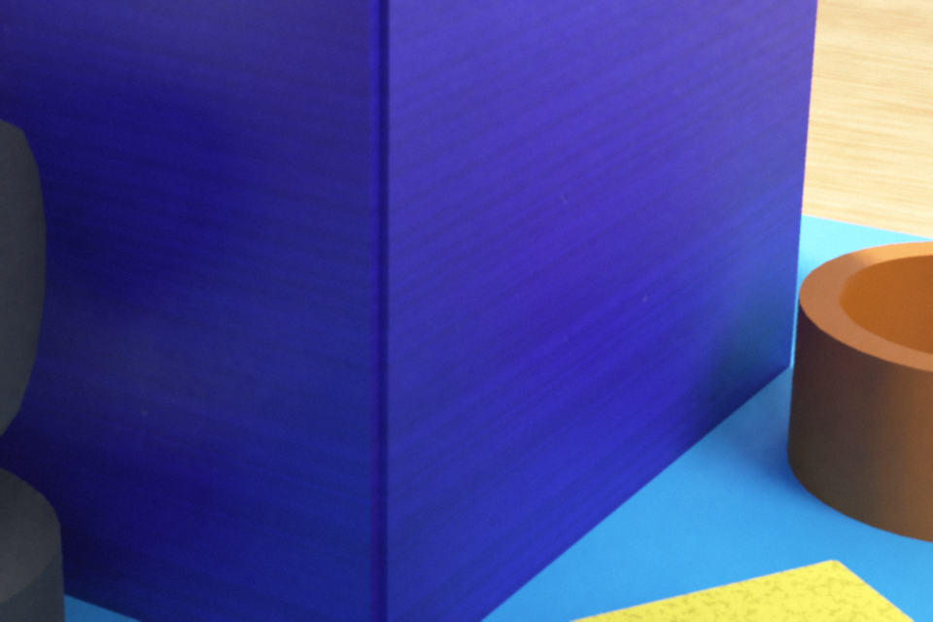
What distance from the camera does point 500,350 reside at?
55.3 cm

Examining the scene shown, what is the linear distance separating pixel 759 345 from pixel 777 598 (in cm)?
16.9

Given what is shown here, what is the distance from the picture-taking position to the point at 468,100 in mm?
516

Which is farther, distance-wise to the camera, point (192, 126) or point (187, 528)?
point (187, 528)

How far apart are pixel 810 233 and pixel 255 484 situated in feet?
1.106

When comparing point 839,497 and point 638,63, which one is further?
point 839,497

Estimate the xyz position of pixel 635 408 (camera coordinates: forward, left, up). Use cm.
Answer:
(62.7, -4.5, -2.6)

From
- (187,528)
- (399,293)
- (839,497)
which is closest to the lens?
(399,293)

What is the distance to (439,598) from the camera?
1.819ft

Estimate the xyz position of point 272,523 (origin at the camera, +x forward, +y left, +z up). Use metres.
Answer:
(0.539, 0.044, -0.048)

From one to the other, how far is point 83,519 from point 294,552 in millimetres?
63

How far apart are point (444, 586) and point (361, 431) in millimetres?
58

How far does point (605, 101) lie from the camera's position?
0.573 m

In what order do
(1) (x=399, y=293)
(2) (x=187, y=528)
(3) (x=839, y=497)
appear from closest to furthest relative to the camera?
(1) (x=399, y=293), (2) (x=187, y=528), (3) (x=839, y=497)

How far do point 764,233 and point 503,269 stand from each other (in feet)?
0.501

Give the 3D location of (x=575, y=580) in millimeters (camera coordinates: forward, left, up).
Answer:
(595, -27, -68)

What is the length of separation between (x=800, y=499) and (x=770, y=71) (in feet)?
0.389

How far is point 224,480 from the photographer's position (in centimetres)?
54.3

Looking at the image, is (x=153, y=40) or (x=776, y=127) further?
(x=776, y=127)

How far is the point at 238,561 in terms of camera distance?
1.800 feet

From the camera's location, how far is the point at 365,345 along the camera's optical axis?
1.664 ft

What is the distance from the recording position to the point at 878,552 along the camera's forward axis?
2.004 ft

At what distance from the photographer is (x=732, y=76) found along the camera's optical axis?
2.081 ft
